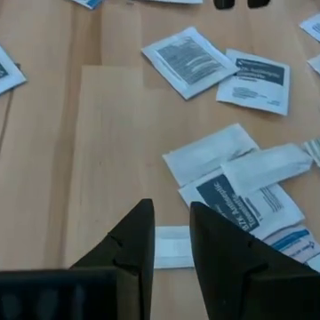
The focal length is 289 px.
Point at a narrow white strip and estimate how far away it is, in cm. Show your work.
Position in the image: (169, 247)
Opposite edges: (173, 226), (173, 267)
Span in pixels = 267 - 226 = 41 px
Real span ≈ 2.1 cm
Distance from the camera = focal length · real span / span in pixels = 289 · 2.1 / 41 = 14.8 cm
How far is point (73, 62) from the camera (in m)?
0.21
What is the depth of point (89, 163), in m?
0.17
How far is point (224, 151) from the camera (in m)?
0.18
